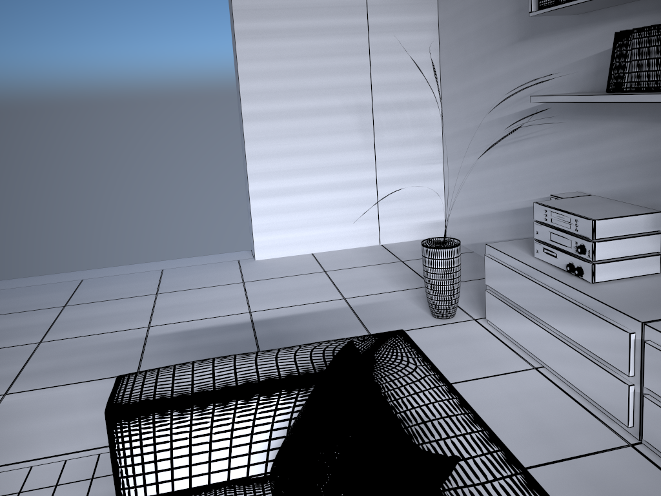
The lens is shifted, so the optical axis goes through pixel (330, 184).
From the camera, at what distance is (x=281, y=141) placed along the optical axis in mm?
4552

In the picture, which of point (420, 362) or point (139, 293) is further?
point (139, 293)

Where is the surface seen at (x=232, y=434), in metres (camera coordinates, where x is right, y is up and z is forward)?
(-0.26, -0.66, 1.51)

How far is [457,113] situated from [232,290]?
2204 millimetres

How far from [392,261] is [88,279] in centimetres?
236

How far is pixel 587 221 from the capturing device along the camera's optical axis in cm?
234

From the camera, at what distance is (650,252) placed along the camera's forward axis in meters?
2.38

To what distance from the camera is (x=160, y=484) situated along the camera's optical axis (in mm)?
1486

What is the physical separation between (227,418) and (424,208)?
11.8 ft

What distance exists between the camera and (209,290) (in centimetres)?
397

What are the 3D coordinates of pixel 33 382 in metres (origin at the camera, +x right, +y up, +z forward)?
(-1.46, -0.97, 2.80)

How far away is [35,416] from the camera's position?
2480 millimetres

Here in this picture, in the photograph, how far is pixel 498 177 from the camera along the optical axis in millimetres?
3971

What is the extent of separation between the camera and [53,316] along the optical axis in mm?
3689

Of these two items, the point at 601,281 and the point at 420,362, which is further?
the point at 601,281

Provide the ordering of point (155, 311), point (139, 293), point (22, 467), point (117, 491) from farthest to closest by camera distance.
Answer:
1. point (139, 293)
2. point (155, 311)
3. point (22, 467)
4. point (117, 491)

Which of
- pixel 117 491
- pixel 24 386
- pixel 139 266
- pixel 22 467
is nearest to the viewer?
pixel 117 491

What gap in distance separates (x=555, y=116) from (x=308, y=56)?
2.02 meters

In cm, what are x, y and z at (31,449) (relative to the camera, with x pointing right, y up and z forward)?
(-118, -104, 224)

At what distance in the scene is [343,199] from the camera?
186 inches

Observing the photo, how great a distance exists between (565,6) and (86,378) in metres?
2.90

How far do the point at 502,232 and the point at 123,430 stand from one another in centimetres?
310

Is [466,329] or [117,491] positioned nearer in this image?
[117,491]
